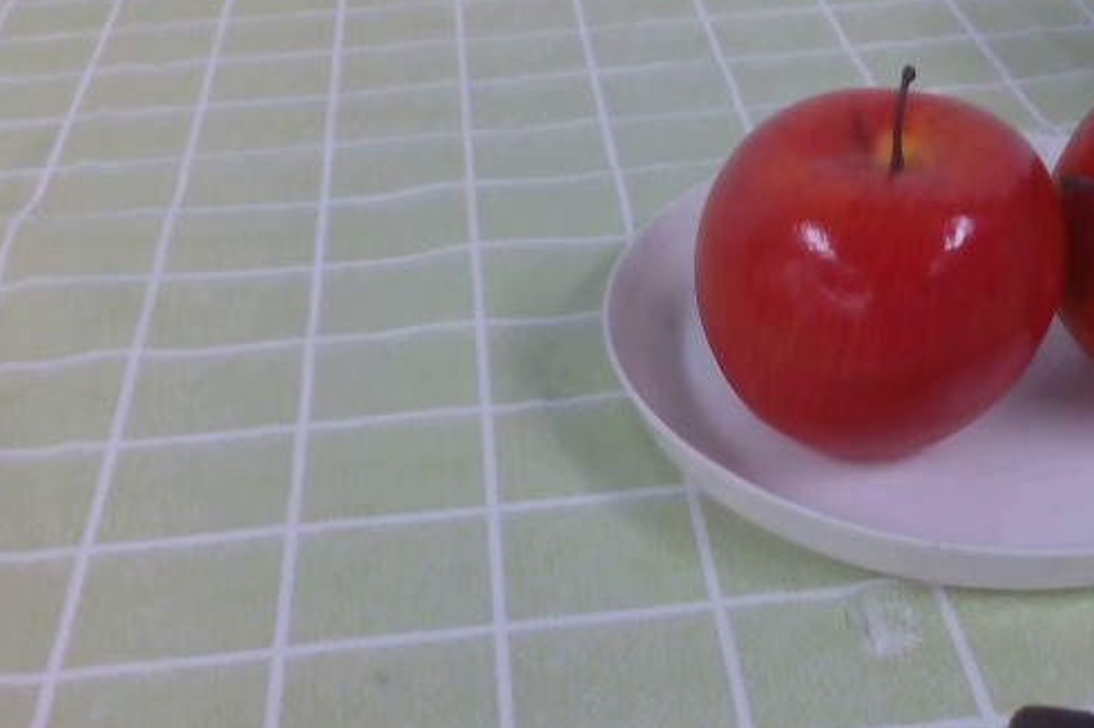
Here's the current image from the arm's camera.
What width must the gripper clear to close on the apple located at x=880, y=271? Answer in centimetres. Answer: roughly 7.9 centimetres
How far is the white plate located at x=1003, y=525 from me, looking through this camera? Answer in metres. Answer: roughly 0.303 metres
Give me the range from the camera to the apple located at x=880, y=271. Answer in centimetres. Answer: roughly 27.6 centimetres
